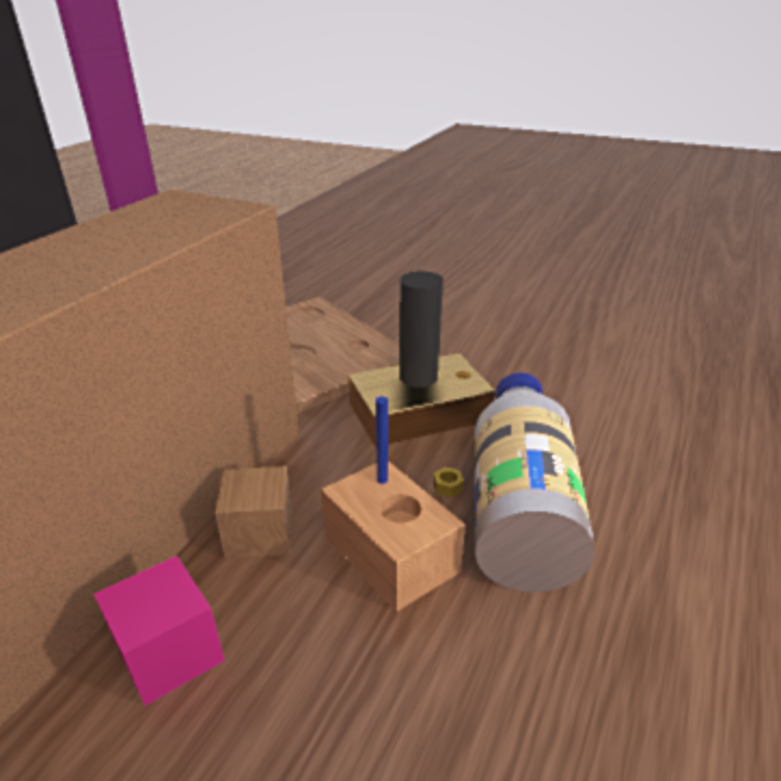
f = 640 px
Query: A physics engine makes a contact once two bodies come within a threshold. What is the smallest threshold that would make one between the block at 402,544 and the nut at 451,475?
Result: 30 millimetres
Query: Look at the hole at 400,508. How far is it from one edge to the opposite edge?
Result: 21 millimetres
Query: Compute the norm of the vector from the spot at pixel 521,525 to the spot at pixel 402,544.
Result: 55 millimetres
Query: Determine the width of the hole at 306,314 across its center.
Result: 33 millimetres
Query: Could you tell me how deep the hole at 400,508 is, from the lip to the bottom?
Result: 12 millimetres
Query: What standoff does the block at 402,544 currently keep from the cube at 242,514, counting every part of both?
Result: 19 millimetres
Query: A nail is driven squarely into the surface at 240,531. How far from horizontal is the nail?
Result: 0 deg
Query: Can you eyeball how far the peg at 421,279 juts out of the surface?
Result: 70 millimetres
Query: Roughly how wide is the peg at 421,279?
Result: 27 millimetres
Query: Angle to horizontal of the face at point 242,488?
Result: 0 deg
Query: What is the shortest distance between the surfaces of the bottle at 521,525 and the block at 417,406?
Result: 5 millimetres
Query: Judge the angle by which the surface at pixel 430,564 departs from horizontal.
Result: 90 deg
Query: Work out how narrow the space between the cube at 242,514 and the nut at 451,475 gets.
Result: 85 millimetres
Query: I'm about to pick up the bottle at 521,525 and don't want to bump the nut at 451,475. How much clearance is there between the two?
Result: 10 millimetres
